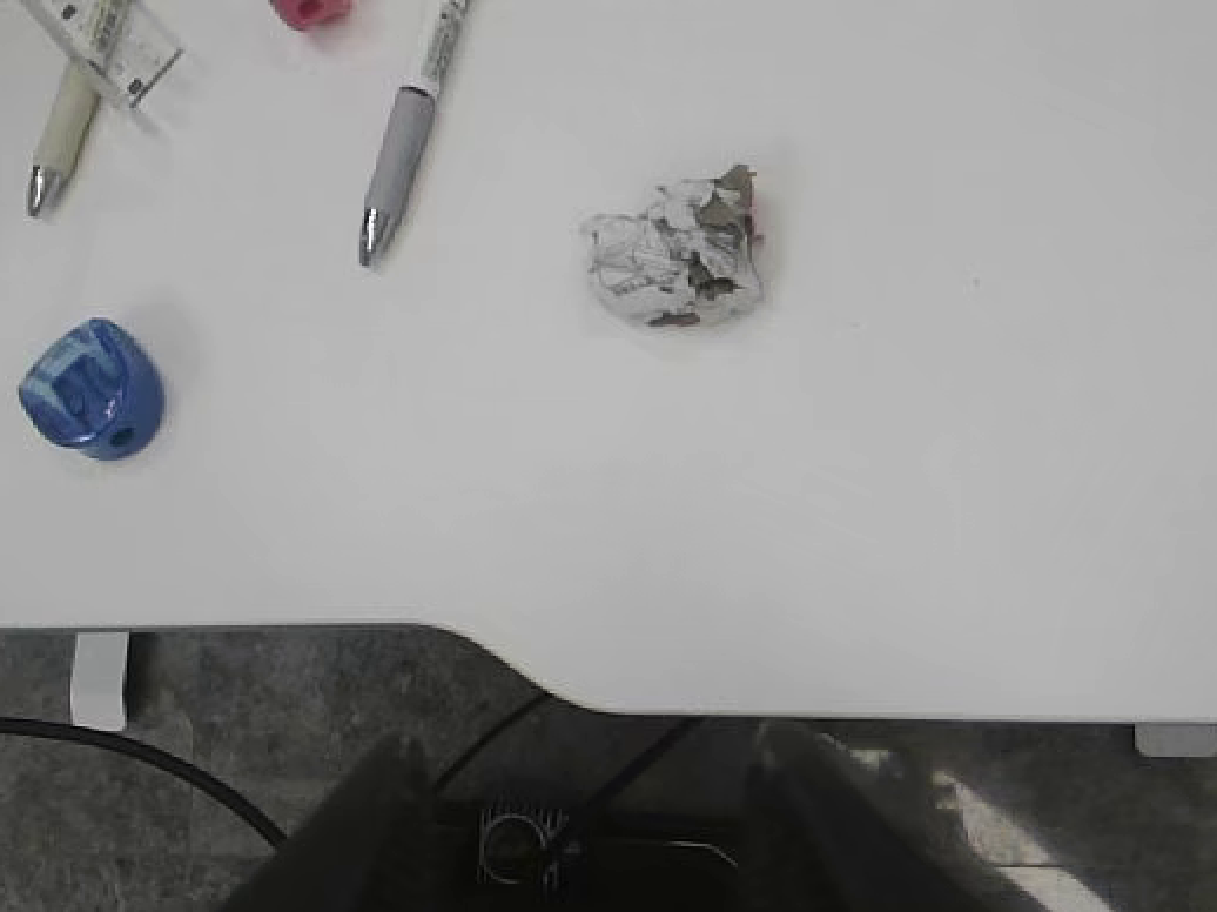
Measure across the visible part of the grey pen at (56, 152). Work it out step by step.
Real size ≈ 5.2 cm
Opposite edges: (35, 214), (86, 70)
Size in the image = √((86 - 35)² + (214 - 70)²) = 153 px
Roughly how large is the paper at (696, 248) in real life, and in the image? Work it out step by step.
Real size ≈ 4.3 cm
Opposite edges: (593, 264), (754, 240)
Size in the image = √((754 - 593)² + (264 - 240)²) = 163 px
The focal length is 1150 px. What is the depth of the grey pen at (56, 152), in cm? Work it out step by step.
Distance from the camera = focal length × real size / size in the image = 1150 × 5.2 / 153 = 39.1 cm
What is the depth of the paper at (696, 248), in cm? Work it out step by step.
Distance from the camera = focal length × real size / size in the image = 1150 × 4.3 / 163 = 30.3 cm
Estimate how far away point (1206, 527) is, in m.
0.281
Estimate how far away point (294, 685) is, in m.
1.135
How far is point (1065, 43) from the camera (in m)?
0.312
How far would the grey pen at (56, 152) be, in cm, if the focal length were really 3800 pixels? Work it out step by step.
Distance from the camera = focal length × real size / size in the image = 3800 × 5.2 / 153 = 129.2 cm
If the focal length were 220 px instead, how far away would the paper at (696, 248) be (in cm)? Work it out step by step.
Distance from the camera = focal length × real size / size in the image = 220 × 4.3 / 163 = 5.8 cm
